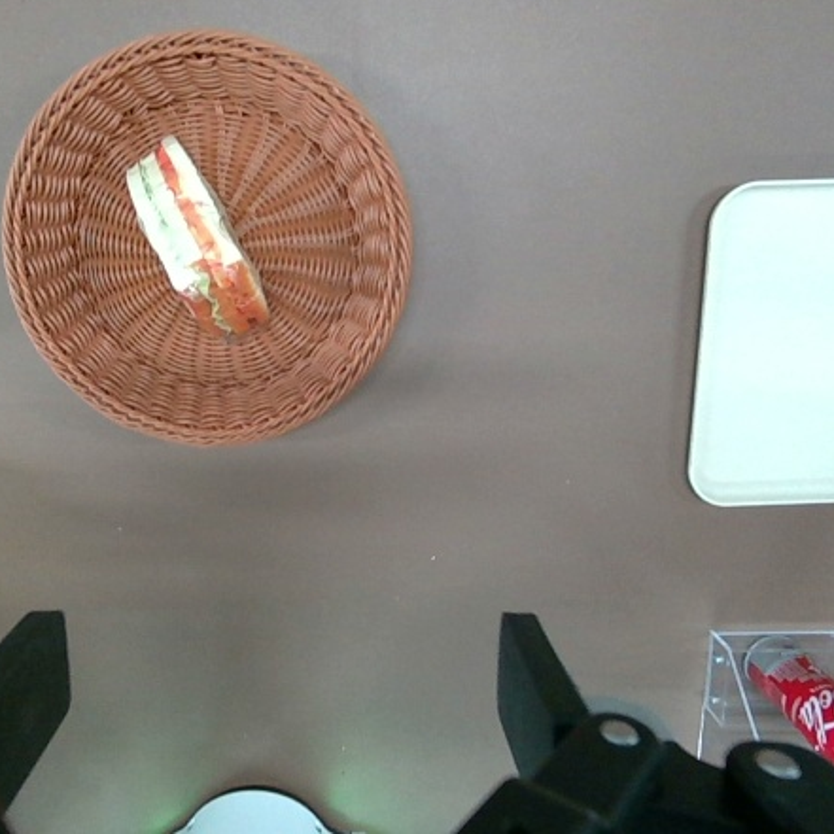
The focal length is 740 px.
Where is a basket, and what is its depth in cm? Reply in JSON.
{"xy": [348, 303], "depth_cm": 56.7}
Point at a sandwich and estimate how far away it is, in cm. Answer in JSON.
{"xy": [197, 239], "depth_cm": 47.2}
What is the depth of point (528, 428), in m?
0.613
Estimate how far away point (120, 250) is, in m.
0.567
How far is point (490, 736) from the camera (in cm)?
68.6
